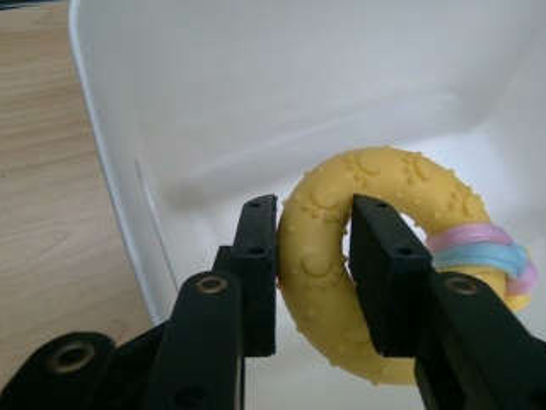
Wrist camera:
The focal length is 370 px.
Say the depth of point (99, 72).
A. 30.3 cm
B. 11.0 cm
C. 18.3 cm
B. 11.0 cm

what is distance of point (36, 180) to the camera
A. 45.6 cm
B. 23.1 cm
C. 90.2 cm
B. 23.1 cm

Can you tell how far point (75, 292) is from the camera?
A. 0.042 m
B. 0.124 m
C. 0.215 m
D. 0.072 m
C. 0.215 m

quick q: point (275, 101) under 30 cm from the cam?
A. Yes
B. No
A. Yes

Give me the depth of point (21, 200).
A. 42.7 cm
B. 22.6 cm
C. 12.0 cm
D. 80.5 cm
B. 22.6 cm

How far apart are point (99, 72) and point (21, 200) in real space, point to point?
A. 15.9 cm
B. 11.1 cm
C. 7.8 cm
A. 15.9 cm

